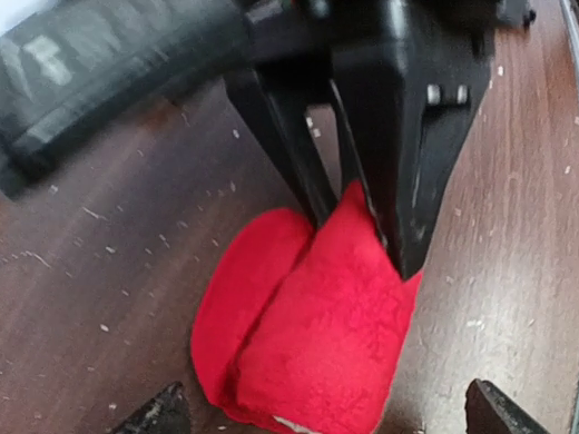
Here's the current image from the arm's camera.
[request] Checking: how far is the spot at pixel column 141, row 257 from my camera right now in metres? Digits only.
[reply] 0.164
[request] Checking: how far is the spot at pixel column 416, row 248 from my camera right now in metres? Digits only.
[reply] 0.114
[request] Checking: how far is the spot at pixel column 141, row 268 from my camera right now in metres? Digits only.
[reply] 0.160
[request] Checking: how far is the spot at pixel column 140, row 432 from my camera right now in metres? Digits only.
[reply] 0.069
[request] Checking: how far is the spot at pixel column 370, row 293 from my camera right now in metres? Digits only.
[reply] 0.100
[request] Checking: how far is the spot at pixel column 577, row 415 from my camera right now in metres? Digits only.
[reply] 0.103
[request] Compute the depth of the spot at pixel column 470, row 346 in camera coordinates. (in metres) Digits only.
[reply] 0.127
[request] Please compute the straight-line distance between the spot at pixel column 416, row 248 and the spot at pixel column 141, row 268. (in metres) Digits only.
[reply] 0.118
